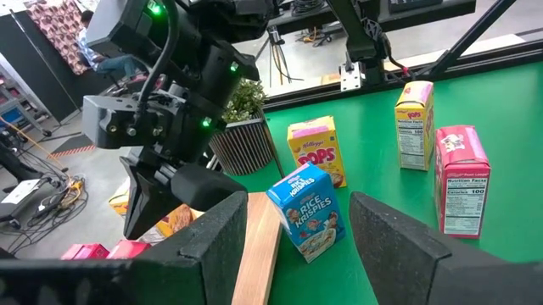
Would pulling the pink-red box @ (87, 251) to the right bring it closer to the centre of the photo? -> Yes.
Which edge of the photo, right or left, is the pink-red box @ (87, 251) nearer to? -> Left.
